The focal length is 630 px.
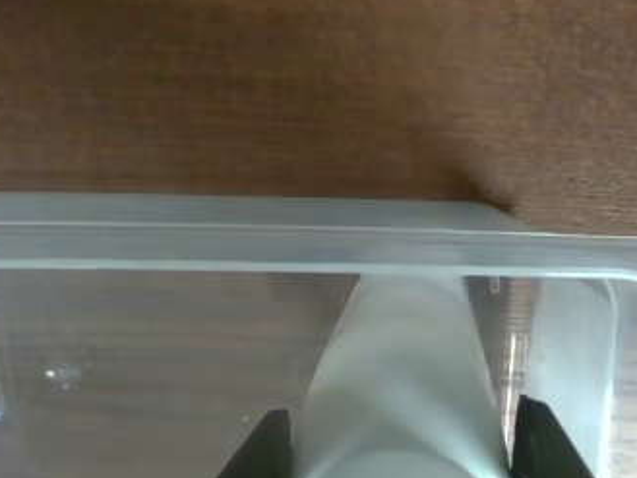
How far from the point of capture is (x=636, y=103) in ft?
0.623

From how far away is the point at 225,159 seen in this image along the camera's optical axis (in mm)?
199

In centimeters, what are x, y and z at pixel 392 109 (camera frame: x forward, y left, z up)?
(19.4, -2.3, 4.1)

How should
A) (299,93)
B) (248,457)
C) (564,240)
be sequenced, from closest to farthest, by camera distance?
(248,457) < (564,240) < (299,93)

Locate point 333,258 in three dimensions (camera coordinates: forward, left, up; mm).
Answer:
(107, -3, -3)

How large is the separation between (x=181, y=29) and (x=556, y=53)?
0.116m

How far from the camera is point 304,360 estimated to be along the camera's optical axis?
213 millimetres

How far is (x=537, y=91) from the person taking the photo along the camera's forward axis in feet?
0.625

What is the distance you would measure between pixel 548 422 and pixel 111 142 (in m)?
0.160

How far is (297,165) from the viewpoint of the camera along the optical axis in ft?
0.652

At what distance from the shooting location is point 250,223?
184mm

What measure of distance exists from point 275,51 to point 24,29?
76 mm

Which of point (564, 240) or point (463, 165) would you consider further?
point (463, 165)

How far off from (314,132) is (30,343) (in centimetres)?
11.7

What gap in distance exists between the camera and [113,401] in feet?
0.718

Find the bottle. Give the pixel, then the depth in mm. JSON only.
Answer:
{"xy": [405, 411], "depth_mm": 90}

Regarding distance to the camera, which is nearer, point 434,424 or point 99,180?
point 434,424

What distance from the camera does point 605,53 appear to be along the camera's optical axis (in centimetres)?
18.7
